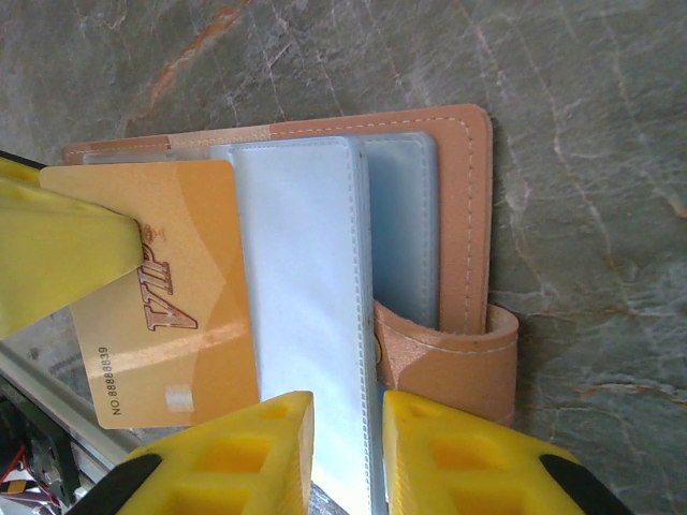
[request] In image space from the wrist cam, does the gripper go up or down toward the card holder near (464, 215)?
a: up
b: down
[reply] a
[request] How far does the card holder near (464, 215) lie from the point of view of this shot?
a: 138 mm
b: 87 mm
[reply] b
[request] How much farther forward along the tool axis is the gold card near (172, 311) than the fingertips?
a: 80 mm
b: 37 mm
[reply] b
[request] Say the move that gets the fingers lined up with the gold card near (172, 311).
a: right 53 mm, then up 2 mm
b: left 53 mm, then up 2 mm
[reply] b
[request] Say whether the card holder near (464, 215) is left of the gripper.
a: Yes
b: No
[reply] b
